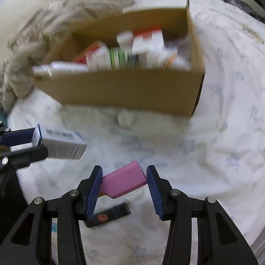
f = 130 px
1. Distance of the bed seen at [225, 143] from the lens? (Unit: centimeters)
Around 13.9 centimeters.
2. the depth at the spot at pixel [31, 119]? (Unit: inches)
Around 11.4 inches.
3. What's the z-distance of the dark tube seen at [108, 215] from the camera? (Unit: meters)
Around 0.145 meters.
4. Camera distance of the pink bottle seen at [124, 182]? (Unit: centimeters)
Around 10.7 centimeters.
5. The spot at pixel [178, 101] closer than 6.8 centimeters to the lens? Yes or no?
No.
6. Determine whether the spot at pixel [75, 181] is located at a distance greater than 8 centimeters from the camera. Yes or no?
Yes.
